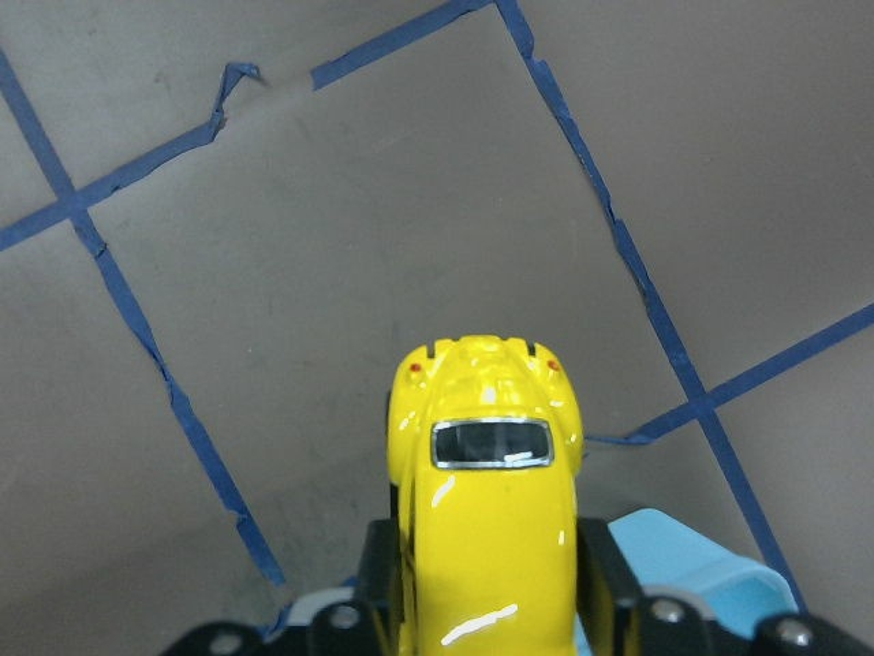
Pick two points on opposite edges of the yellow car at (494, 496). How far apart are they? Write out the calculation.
Real size ≈ 4.2 cm
Edge pixels: (398, 496), (574, 496)
Apparent size = 574 - 398 = 176 px
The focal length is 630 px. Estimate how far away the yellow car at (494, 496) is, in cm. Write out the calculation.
Distance from the camera = focal length * real size / apparent size = 630 * 4.2 / 176 = 15.0 cm
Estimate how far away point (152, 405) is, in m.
0.32
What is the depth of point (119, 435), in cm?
32.1
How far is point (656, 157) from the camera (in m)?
0.32
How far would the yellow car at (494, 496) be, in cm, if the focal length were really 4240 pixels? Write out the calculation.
Distance from the camera = focal length * real size / apparent size = 4240 * 4.2 / 176 = 101.2 cm
